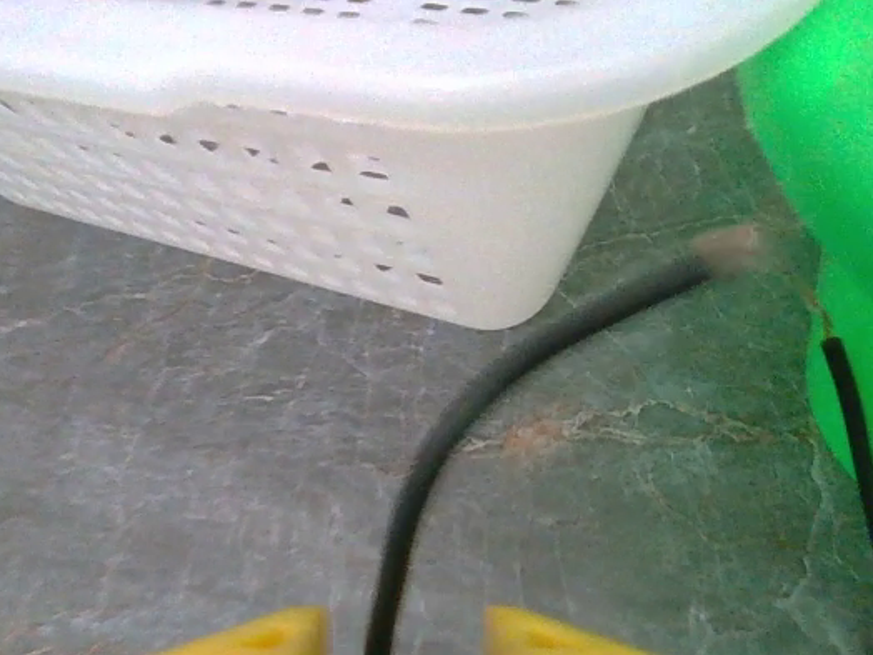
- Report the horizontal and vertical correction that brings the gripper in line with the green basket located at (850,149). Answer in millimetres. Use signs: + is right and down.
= (+42, -66)
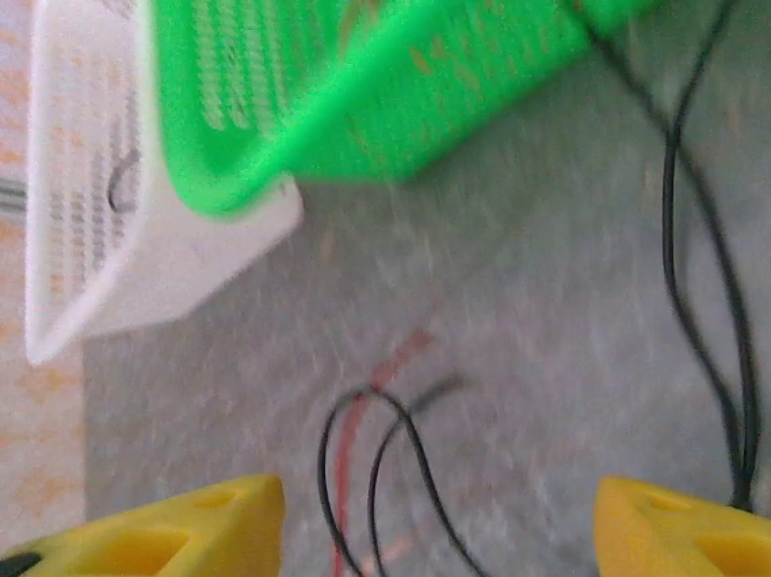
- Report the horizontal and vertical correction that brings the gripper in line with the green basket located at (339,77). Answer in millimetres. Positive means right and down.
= (-28, -64)
